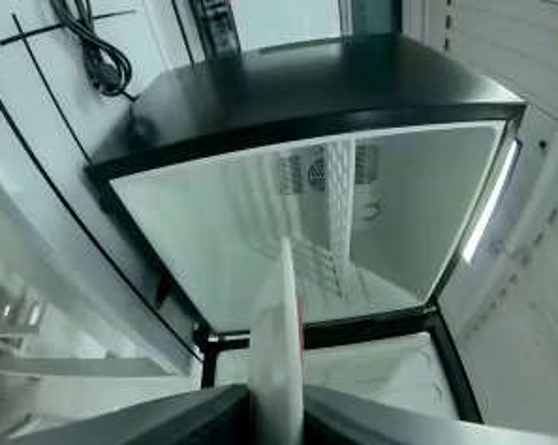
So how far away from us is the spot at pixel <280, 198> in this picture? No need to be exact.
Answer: 0.58 meters.
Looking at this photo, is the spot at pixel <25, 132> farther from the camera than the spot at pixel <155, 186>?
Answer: Nope.
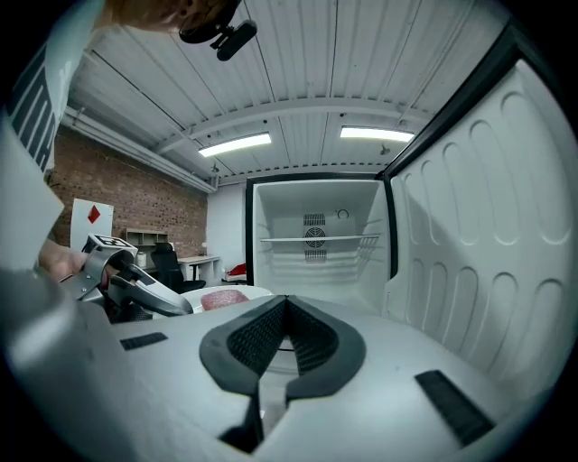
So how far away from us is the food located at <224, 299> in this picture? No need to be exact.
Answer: 0.17 meters.
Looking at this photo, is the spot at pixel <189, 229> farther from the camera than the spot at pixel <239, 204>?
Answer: Nope.
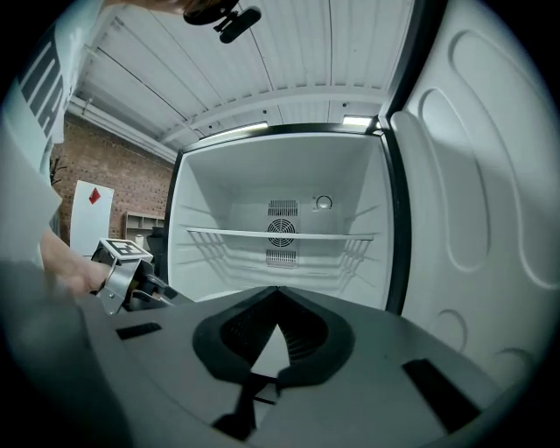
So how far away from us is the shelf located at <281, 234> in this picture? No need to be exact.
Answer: 0.22 meters.
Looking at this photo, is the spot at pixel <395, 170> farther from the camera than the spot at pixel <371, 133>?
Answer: Nope.
